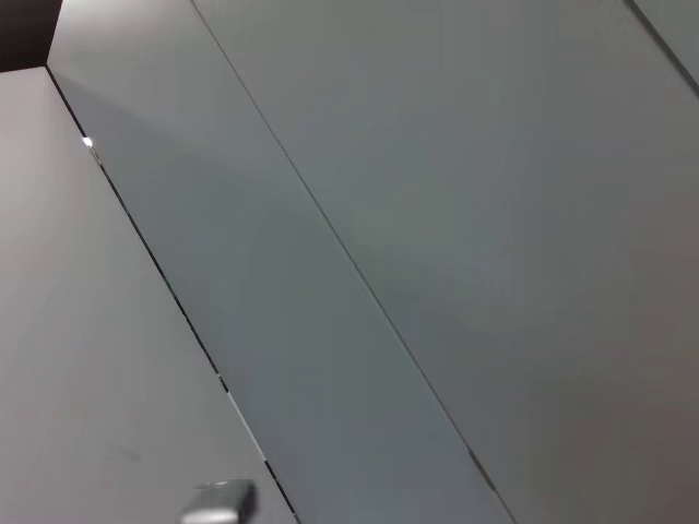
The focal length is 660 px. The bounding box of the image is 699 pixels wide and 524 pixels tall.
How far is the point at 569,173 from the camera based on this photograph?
0.509 metres

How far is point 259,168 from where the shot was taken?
790 millimetres

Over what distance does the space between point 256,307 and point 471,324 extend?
0.359 metres

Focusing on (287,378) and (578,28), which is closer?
(578,28)

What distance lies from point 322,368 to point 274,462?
0.796 feet

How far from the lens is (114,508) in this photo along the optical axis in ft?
2.818

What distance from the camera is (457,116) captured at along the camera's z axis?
56.2cm

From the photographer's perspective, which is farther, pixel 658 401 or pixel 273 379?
pixel 273 379

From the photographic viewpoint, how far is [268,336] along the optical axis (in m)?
0.896

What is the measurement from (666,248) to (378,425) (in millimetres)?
418

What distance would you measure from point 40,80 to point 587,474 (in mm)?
1038

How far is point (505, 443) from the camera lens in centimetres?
65.1

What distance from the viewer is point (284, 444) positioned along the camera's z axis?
0.957 metres

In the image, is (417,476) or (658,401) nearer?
(658,401)

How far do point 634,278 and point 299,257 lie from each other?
0.399m

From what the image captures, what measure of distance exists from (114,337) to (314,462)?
0.340 metres

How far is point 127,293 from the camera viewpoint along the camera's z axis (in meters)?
1.010

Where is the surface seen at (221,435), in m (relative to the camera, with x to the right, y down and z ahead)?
(-0.200, 0.254, 0.982)

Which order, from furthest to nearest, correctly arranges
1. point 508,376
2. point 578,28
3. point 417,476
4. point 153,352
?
point 153,352
point 417,476
point 508,376
point 578,28

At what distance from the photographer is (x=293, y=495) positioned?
0.984 metres

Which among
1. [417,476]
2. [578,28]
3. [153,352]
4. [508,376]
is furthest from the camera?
[153,352]

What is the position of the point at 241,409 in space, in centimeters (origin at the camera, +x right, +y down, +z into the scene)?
(-17.5, 22.3, 101.1)

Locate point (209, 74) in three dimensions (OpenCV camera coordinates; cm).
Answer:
(-17.7, -22.7, 79.9)
